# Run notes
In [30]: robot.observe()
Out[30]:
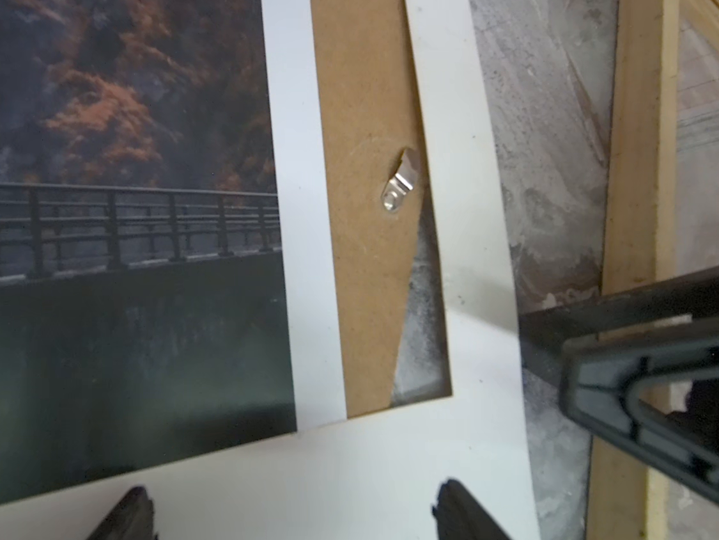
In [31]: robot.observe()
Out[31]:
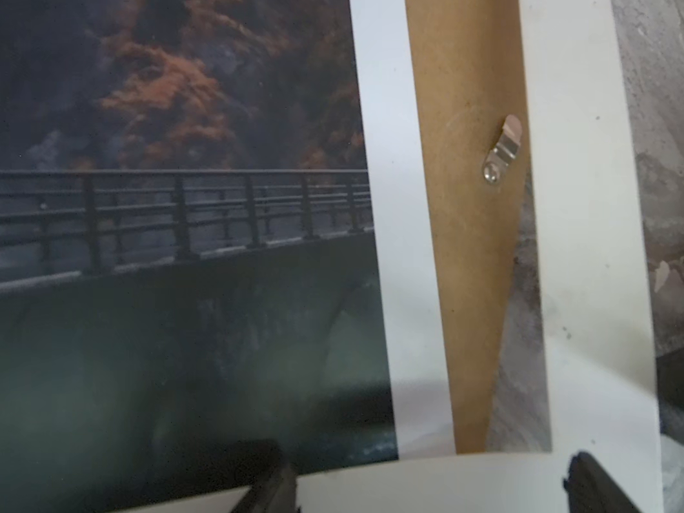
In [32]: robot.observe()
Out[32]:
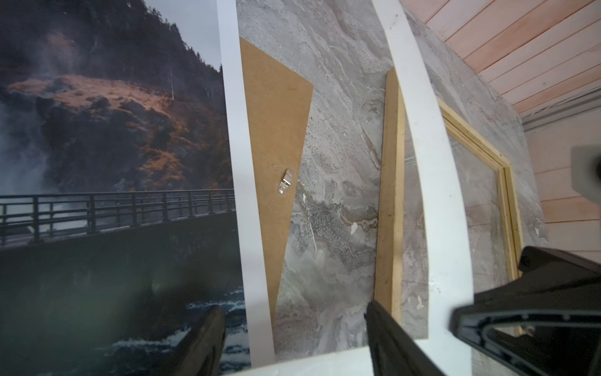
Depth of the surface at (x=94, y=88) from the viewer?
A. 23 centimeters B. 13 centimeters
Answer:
B.
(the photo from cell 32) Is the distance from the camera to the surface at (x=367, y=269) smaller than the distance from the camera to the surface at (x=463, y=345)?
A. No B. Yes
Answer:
A.
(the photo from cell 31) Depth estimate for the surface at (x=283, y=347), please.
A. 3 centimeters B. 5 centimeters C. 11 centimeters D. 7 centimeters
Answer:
C.
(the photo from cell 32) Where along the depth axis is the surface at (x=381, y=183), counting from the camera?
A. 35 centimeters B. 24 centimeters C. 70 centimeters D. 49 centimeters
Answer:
B.
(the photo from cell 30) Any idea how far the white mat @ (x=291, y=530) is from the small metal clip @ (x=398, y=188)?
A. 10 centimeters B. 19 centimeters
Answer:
A.
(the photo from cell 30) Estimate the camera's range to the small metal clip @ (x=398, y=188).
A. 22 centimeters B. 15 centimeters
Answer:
B.
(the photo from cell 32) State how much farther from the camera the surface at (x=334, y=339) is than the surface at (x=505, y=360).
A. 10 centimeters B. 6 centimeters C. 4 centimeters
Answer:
B.
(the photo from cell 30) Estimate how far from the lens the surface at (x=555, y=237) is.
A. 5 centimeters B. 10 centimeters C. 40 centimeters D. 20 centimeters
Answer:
D.
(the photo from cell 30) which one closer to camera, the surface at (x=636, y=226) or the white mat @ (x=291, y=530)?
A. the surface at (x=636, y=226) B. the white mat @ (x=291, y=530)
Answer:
B.
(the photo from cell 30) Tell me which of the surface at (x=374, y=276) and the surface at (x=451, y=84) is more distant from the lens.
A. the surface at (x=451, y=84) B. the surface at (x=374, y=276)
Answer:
A.
